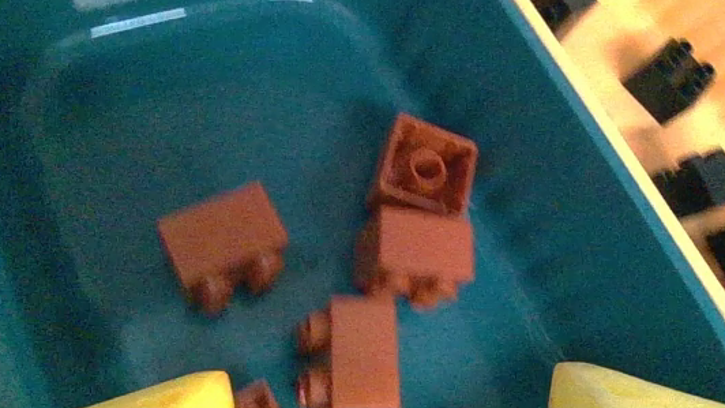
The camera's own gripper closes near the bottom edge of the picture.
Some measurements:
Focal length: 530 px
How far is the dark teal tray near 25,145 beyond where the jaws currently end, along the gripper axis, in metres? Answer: Moving straight along its axis, the tool tip reaches the level of the dark teal tray near 25,145 after 0.085 metres.
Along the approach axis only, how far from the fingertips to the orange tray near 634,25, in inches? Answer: Along where the gripper points, the separation between its tips and the orange tray near 634,25 is 9.4 inches.
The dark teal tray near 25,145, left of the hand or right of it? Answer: To bring the tool in line with the dark teal tray near 25,145, nudge it left.
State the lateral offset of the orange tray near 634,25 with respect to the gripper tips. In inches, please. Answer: For the fingers to line up with the orange tray near 634,25, the hand should shift 5.4 inches right.
